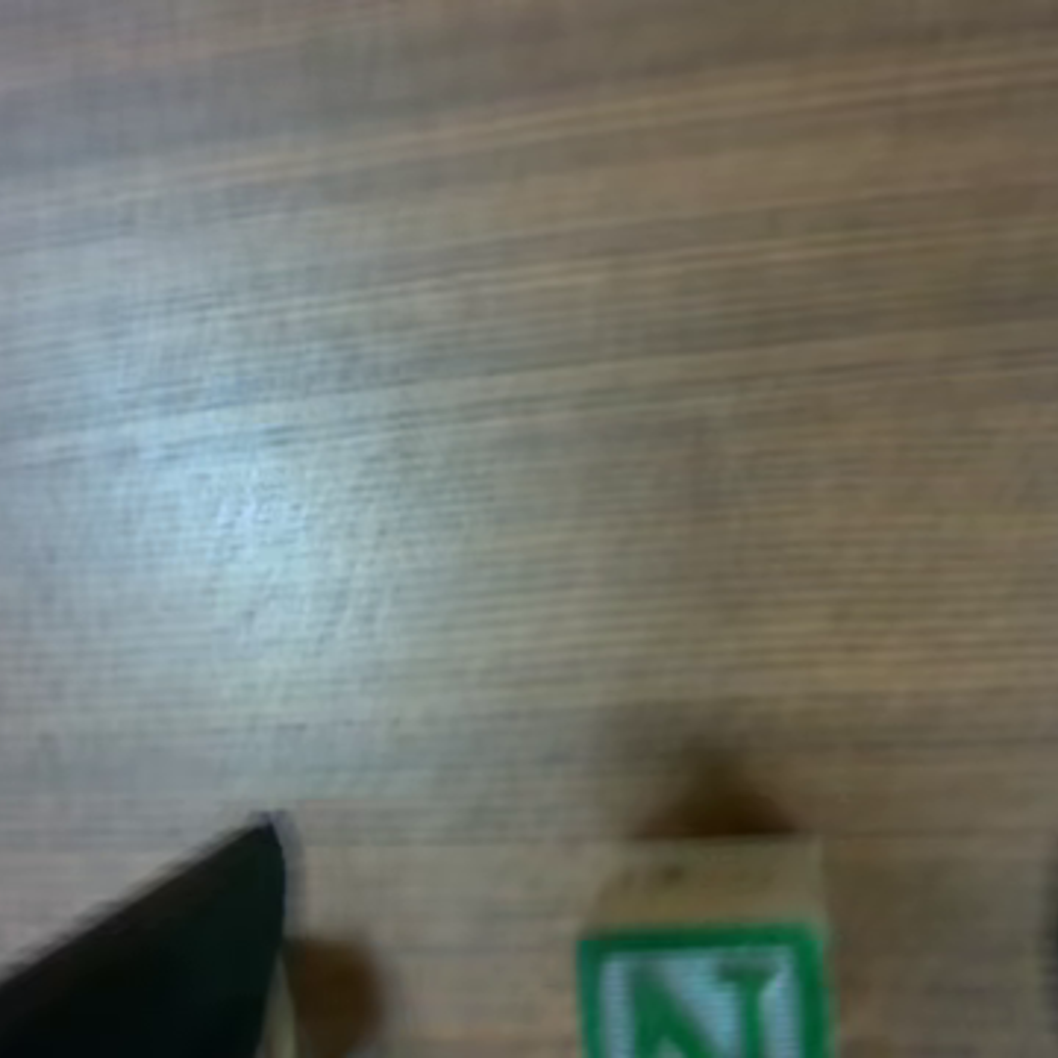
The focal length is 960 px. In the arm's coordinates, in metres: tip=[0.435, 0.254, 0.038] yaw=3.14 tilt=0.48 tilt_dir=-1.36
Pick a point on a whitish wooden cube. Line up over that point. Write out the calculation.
Whitish wooden cube: at (703, 985)
Going straight down, the gripper lands at: (708, 768)
Error right in the picture ≈ 0.002 m
Error up in the picture ≈ -0.018 m
Picture right, in the arm's axes = (cos(yaw), sin(yaw)) = (cos(3.14), sin(3.14)) = (-1.000, 0.002)
Picture up, in the arm's axes = (-sin(yaw), cos(yaw)) = (-0.002, -1.000)
Move = error right × picture right + error up × picture up = 0.002 × (-1.000, 0.002) + (-0.018) × (-0.002, -1.000) = (-0.002, 0.018) m
New position = tip + move = (0.435, 0.254) + (-0.002, 0.018) = (0.433, 0.272) m
Distance to move = √((-0.002)² + 0.018²) = 0.018 m
Already lined up (within 0.02 m)? 0.018 < 0.02, so yes
